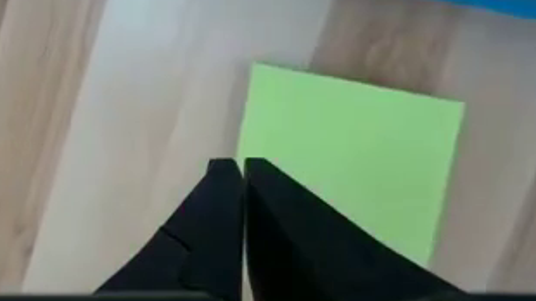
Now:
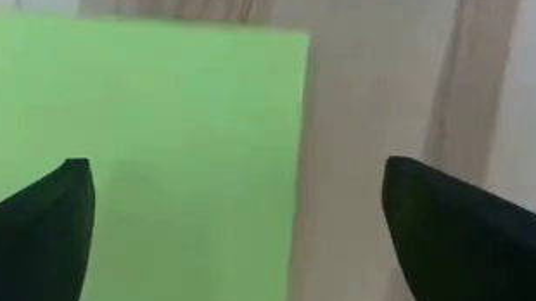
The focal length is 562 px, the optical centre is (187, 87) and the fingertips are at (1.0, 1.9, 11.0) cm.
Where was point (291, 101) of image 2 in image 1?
[447, 144]
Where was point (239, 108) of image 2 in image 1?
[411, 143]
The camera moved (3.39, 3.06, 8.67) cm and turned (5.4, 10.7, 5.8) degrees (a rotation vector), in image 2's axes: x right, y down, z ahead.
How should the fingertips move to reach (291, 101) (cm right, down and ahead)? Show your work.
Match in image 1: (447, 144)
Lens distortion: small
Without the rotation = (447, 144) rotated by (-5.4, -10.7, -5.8) degrees = (337, 173)
Shift in y = 173 − 101 = 72 px
Pixels from centre = 173 − 87 = 86 px
Depth = (focal length × move down − pixels from centre × move ahead) / shift = (562 × 3.06 − 86 × 8.67) / 72 = (1719.72 − 745.62) / 72 = 974.1 / 72 = 13.5 cm
Right of the camera = (x − centre x) × depth / focal length = (291 − 187) × 13.5 / 562 = 2.5 cm
Down from the camera = (y − centre y) × depth / focal length = (101 − 87) × 13.5 / 562 = 0.3 cm
Offset = (right, down, depth) − fingertips = (2.5, 0.3, 13.5) − (1.0, 1.9, 11.0) = (1.5, -1.6, 2.5) cm
Between the fingers? no
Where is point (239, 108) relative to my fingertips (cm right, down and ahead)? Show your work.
Match in image 1: (411, 143)
Lens distortion: small
Without the rotation = (411, 143) rotated by (-5.4, -10.7, -5.8) degrees = (305, 176)
Shift in y = 176 − 108 = 68 px
Pixels from centre = 176 − 87 = 89 px
Depth = (focal length × move down − pixels from centre × move ahead) / shift = (562 × 3.06 − 89 × 8.67) / 68 = (1719.72 − 771.63) / 68 = 948.09 / 68 = 13.9 cm
Right of the camera = (x − centre x) × depth / focal length = (239 − 187) × 13.9 / 562 = 1.3 cm
Down from the camera = (y − centre y) × depth / focal length = (108 − 87) × 13.9 / 562 = 0.5 cm
Offset = (right, down, depth) − fingertips = (1.3, 0.5, 13.9) − (1.0, 1.9, 11.0) = (0.3, -1.4, 2.9) cm
Between the fingers? no
